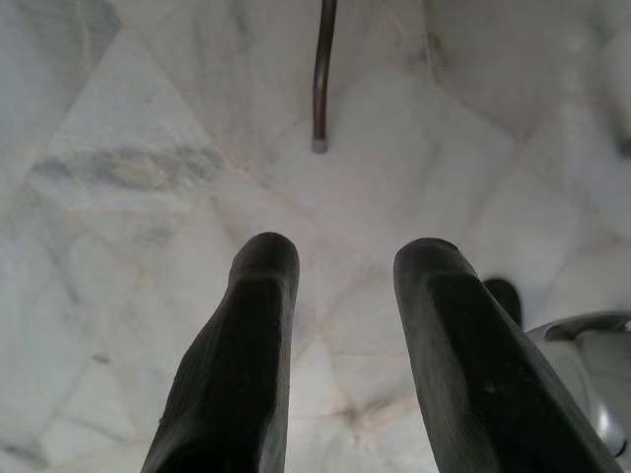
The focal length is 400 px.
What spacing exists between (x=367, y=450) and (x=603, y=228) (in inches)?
19.98

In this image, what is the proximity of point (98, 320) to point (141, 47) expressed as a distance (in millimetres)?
512

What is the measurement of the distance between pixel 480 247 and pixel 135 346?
62.4cm

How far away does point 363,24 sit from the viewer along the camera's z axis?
66.7 cm

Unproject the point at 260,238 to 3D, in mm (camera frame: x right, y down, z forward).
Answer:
(-16, 1, 119)

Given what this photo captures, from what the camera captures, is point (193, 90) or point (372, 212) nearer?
point (372, 212)

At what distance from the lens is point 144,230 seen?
73.1 centimetres

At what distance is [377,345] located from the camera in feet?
2.15

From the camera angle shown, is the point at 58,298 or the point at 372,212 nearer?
the point at 372,212

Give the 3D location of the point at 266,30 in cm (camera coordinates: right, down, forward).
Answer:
(-8.6, -35.7, 69.6)

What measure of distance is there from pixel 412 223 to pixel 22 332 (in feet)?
2.50

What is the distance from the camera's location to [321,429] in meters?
0.67

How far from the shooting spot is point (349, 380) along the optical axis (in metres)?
0.66

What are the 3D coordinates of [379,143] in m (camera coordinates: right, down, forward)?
(0.102, -0.151, 0.658)

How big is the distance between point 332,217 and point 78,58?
1.919 ft

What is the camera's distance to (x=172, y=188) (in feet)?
2.37

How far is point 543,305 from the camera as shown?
0.61 meters

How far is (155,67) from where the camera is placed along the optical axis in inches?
28.94

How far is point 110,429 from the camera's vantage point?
0.75m

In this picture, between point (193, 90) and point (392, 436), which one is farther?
point (193, 90)

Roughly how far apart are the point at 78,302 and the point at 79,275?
50mm
